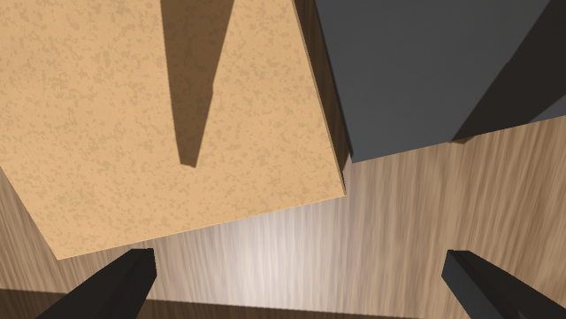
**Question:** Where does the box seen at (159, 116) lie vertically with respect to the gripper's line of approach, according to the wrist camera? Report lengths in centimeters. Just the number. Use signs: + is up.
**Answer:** 4.1

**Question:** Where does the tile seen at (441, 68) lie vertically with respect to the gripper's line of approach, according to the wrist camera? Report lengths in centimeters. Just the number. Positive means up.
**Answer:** 5.8

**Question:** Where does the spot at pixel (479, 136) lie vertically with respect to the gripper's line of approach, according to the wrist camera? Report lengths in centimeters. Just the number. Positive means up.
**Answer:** 3.1

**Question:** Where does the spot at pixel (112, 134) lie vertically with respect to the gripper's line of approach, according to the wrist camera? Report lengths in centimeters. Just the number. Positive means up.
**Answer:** 3.4

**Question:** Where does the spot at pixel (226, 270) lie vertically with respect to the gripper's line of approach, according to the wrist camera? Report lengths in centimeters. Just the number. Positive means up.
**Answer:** -4.6

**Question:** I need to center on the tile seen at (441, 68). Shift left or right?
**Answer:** right

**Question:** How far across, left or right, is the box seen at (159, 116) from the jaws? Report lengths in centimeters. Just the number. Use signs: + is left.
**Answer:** 5.1

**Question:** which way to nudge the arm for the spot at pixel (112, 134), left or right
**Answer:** left

